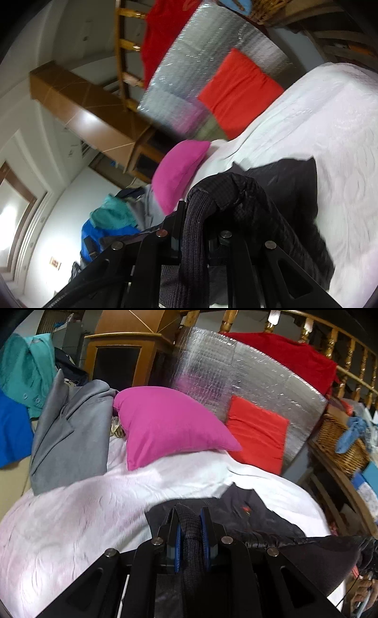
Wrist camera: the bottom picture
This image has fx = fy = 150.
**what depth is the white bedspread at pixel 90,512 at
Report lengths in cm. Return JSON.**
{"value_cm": 28.0}

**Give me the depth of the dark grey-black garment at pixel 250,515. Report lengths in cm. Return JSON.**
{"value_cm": 39.2}

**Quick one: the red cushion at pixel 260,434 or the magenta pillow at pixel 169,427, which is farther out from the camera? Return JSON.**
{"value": "red cushion"}

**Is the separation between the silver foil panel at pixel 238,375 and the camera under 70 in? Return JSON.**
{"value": true}

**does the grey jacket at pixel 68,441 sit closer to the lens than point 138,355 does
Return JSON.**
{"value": true}

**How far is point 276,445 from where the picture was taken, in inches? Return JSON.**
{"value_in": 29.7}

